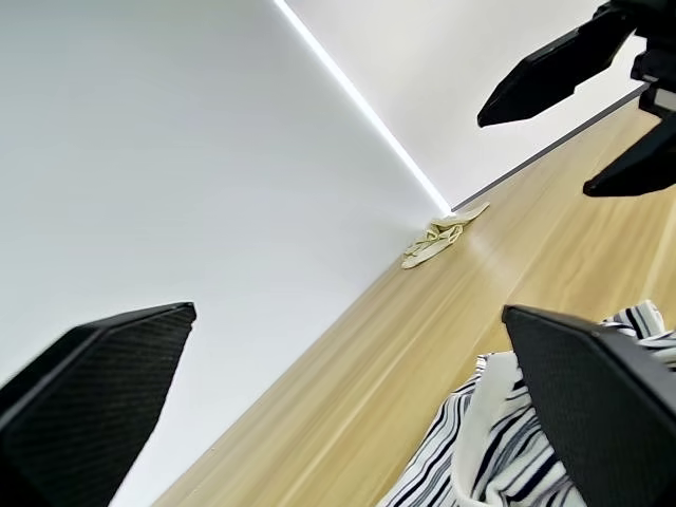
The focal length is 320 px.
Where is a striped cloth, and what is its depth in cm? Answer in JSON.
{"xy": [484, 453], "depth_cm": 19.2}
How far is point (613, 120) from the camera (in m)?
0.617
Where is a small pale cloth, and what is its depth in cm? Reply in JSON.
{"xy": [442, 232], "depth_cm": 77.7}
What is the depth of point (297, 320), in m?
0.808
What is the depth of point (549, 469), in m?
0.163
